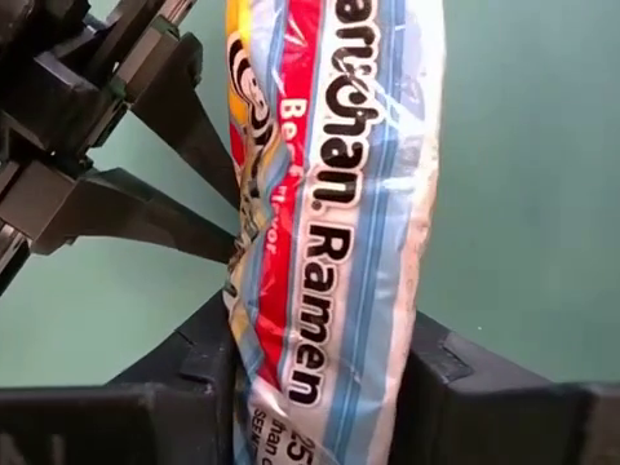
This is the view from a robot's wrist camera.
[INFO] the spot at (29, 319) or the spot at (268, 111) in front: the spot at (268, 111)
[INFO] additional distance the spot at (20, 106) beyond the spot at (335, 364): 3.4 cm
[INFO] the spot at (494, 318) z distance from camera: 13.0 cm
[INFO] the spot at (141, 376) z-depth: 5.8 cm
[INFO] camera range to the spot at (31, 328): 26.0 cm
